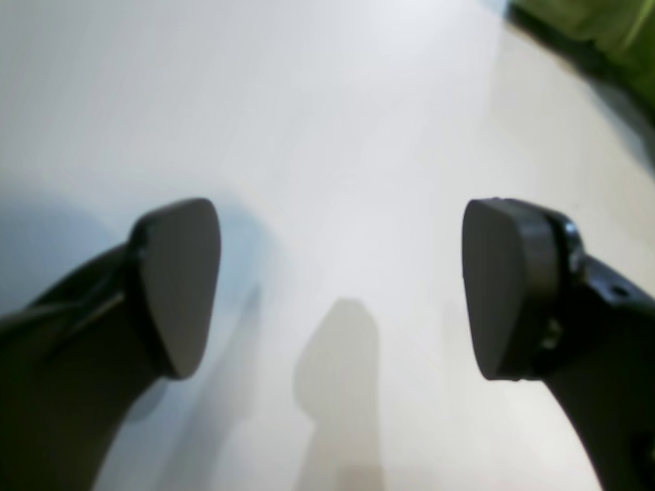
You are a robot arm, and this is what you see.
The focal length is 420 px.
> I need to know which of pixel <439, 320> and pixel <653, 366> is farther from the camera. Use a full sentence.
Of pixel <439, 320> and pixel <653, 366>, the one with the larger depth is pixel <439, 320>.
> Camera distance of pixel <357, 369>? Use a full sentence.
Relative to the camera, pixel <357, 369> sits at a depth of 15.2 cm.
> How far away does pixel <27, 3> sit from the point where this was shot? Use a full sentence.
The estimated depth of pixel <27, 3> from the camera is 17.5 cm.
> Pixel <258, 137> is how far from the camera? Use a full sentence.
Relative to the camera, pixel <258, 137> sits at a depth of 17.3 cm.
